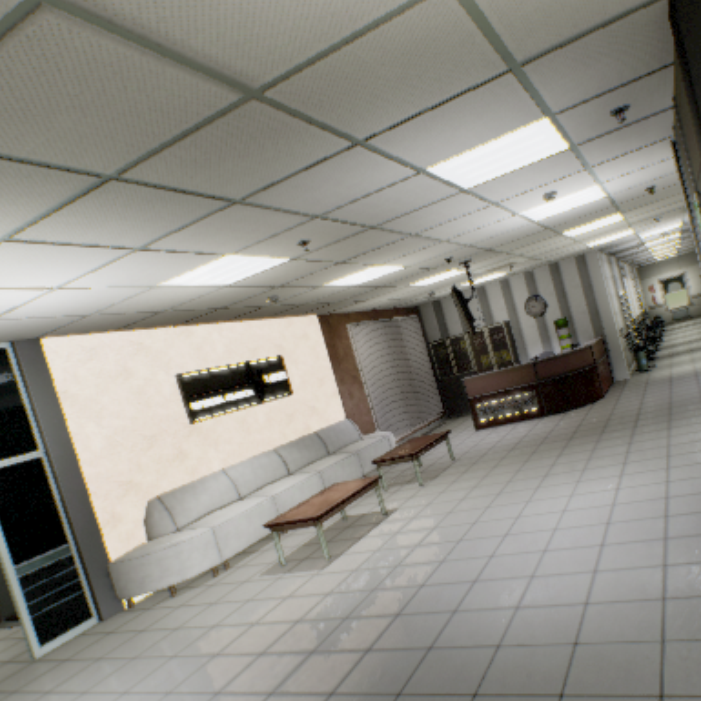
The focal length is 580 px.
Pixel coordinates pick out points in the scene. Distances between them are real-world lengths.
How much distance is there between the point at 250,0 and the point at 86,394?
620 centimetres

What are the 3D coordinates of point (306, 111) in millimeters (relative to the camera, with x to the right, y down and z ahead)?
(-200, -1198, 3119)

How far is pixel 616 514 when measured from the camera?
203 inches

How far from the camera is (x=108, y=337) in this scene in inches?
311

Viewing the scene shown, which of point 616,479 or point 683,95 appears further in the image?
point 616,479

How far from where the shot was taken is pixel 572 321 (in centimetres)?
1443

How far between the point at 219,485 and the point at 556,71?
6.85 meters

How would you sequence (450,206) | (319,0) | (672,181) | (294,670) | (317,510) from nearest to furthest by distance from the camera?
(319,0), (294,670), (450,206), (317,510), (672,181)

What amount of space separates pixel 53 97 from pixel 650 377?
1332cm

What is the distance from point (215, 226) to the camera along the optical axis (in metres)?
4.63

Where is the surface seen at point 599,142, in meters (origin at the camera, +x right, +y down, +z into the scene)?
(2.17, -1.77, 4.97)

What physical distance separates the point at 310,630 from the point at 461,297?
616 cm

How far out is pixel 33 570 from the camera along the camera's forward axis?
6.39 metres

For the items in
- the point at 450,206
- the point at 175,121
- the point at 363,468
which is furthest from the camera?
the point at 363,468

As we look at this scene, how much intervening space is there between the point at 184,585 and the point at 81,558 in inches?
47.8

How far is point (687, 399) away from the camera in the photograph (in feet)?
30.6

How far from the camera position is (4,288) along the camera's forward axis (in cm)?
487

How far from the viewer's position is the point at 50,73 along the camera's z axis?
235cm

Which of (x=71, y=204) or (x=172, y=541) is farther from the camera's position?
(x=172, y=541)

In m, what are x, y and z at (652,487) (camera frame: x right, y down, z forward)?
(3.12, 1.41, 5.59)

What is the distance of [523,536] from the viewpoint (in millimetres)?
5335

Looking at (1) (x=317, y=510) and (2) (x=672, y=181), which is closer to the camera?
(1) (x=317, y=510)

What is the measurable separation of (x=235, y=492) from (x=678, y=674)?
6.71 m
